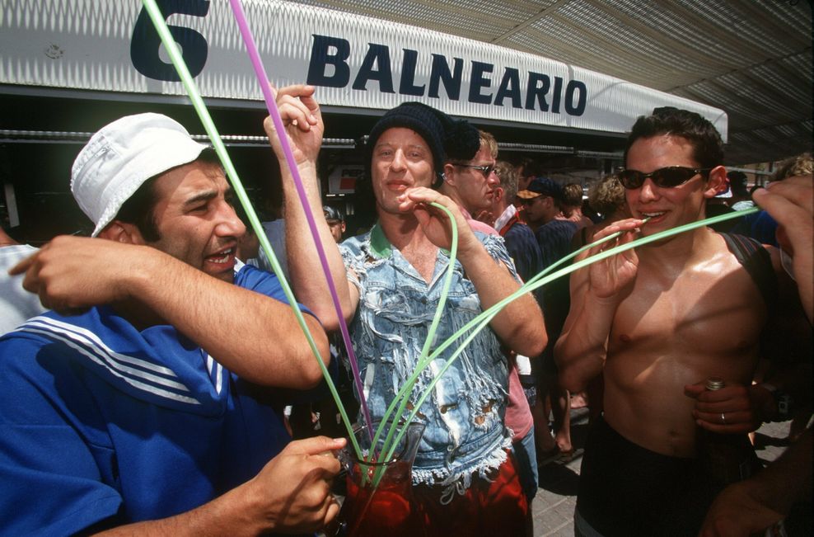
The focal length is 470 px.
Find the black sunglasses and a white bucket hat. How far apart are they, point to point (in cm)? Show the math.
Black sunglasses: at (660, 176), depth ≈ 88.1 cm
White bucket hat: at (127, 162), depth ≈ 67.8 cm
Offset across the image ≈ 87.0 cm
Depth offset = 88.1 − 67.8 = 20.3 cm
Distance = √(offset across the image² + depth offset²) = √(87.0² + 20.3²) = 89.3 cm
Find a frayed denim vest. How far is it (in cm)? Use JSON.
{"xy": [399, 351], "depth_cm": 80.7}
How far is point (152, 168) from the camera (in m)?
0.68
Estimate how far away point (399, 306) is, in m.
0.83
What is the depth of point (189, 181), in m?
0.71
